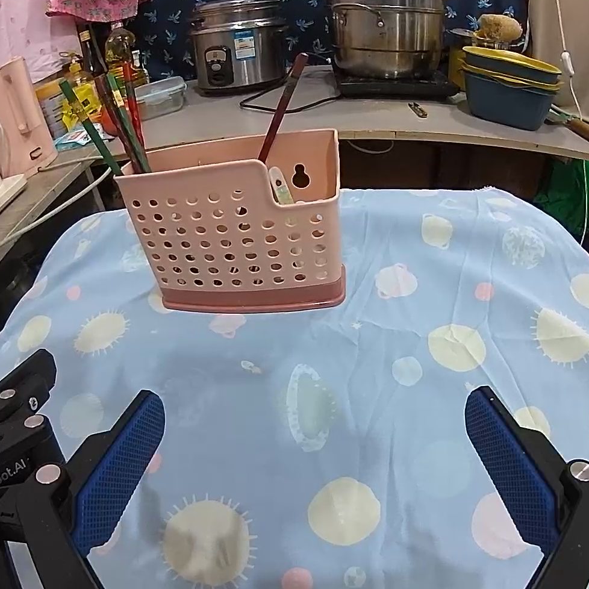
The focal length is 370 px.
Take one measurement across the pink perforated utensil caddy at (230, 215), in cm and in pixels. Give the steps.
Actual size ≈ 15.9 cm
Edge pixels: (225, 139), (237, 312)
Apparent size = sqrt((237 - 225)^2 + (312 - 139)^2) = 173 px
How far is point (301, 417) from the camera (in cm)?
26.4
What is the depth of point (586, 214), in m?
0.710
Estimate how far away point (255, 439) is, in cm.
25.3
